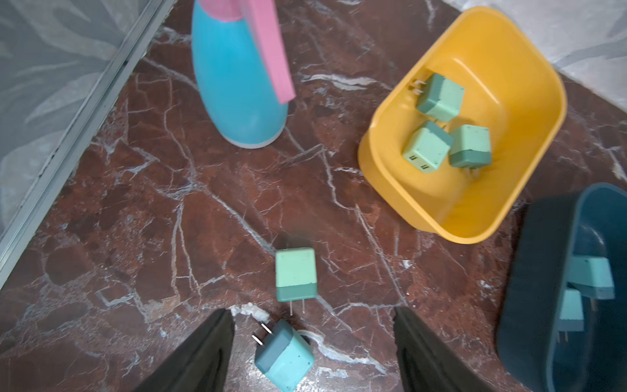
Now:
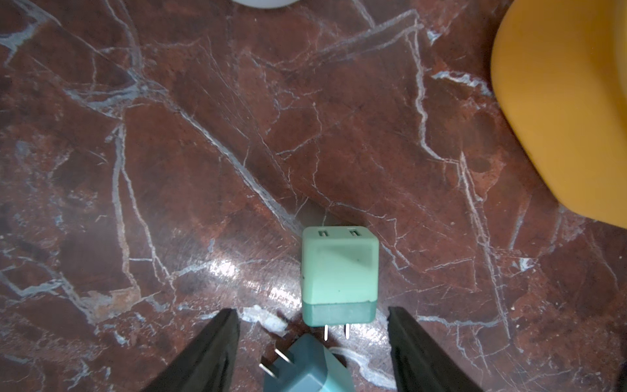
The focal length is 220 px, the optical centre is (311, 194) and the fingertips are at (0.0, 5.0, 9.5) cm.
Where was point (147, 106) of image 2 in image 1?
[195, 193]
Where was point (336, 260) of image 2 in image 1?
[292, 260]
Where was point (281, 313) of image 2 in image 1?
[265, 307]
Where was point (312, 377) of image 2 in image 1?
[284, 336]
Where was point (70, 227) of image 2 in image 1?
[145, 260]
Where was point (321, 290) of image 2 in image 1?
[285, 278]
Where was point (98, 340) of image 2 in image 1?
[149, 335]
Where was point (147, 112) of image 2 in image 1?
[195, 196]
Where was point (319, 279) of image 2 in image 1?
[283, 272]
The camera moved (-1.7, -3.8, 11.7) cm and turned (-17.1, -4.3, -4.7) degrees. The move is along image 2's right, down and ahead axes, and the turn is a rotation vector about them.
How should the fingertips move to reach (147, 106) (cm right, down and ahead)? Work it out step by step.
In image 1: (195, 193)
Lens distortion: small
With the camera's turn undone = (195, 193) rotated by (17.1, 4.3, 4.7) degrees = (213, 117)
Disparity in x = 213 - 147 = 66 px
Pixels from centre = 213 - 311 = -98 px
Depth = (focal length · move right - pixels from centre · move ahead) / disparity = (220 · (-1.7) - (-98) · 11.7) / 66 = (-374 - (-1146.6)) / 66 = 772.6 / 66 = 11.7 cm
Right of the camera ≈ -8.8 cm
Down from the camera ≈ -4.4 cm
Offset = (right, down, depth) - fingertips = (-8.8, -4.4, 11.7) - (0.0, 5.0, 9.5) = (-8.8, -9.4, 2.2) cm
Between the fingers? no
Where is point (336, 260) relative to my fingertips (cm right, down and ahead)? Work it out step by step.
In image 1: (292, 260)
Lens distortion: small
With the camera's turn undone = (292, 260) rotated by (17.1, 4.3, 4.7) degrees = (307, 191)
Disparity in y = 191 - 260 = -69 px
Pixels from centre = 191 - 194 = -3 px
Depth = (focal length · move down - pixels from centre · move ahead) / disparity = (220 · (-3.8) - (-3) · 11.7) / (-69) = (-836 - (-35.1)) / (-69) = -800.9 / (-69) = 11.6 cm
Right of the camera ≈ 1.3 cm
Down from the camera ≈ 3.2 cm
Offset = (right, down, depth) - fingertips = (1.3, 3.2, 11.6) - (0.0, 5.0, 9.5) = (1.3, -1.8, 2.1) cm
Between the fingers? no
